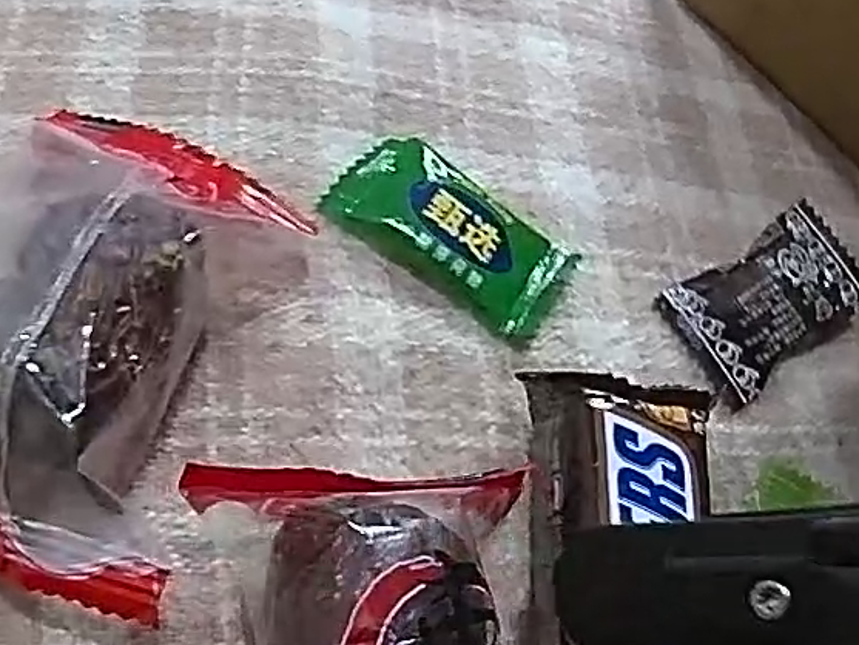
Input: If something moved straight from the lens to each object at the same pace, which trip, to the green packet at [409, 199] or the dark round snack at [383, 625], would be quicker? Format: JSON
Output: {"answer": "the dark round snack"}
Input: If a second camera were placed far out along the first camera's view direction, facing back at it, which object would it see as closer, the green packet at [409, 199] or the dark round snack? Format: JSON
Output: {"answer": "the green packet"}
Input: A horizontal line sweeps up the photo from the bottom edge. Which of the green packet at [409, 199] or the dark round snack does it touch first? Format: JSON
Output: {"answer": "the dark round snack"}
